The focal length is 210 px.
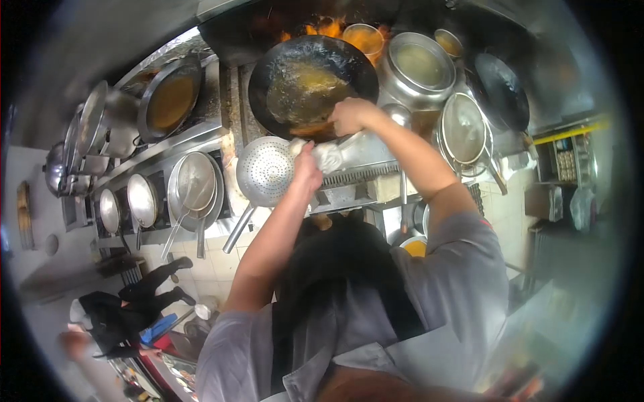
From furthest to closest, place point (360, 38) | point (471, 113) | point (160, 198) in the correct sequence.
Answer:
1. point (160, 198)
2. point (360, 38)
3. point (471, 113)

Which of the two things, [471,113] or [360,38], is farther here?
[360,38]

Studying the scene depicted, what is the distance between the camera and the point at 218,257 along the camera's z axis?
1482 millimetres

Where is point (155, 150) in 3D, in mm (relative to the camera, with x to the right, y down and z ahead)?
(-748, -199, 751)

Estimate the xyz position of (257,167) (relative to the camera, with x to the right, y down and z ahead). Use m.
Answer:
(-0.213, -0.093, 0.763)

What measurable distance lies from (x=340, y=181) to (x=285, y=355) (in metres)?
0.680

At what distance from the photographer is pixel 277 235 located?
0.421m

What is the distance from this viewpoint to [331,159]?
0.525m

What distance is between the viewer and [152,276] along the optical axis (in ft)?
4.739

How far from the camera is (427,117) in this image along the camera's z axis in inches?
29.39

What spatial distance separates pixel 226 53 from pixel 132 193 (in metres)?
0.831

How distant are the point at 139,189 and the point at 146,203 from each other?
7.9cm

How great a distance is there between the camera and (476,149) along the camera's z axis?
0.558m

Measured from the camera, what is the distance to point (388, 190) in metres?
0.717

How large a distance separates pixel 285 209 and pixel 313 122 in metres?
0.339

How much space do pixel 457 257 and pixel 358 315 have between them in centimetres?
13.4

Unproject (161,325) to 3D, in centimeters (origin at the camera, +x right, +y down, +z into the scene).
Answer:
(-114.0, 100.9, 97.6)

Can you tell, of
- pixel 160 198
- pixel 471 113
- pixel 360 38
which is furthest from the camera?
pixel 160 198

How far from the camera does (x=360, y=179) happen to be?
0.792 meters

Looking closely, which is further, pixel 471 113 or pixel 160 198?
pixel 160 198

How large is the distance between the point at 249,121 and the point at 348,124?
536 millimetres

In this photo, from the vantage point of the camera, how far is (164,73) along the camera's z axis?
62.8 centimetres
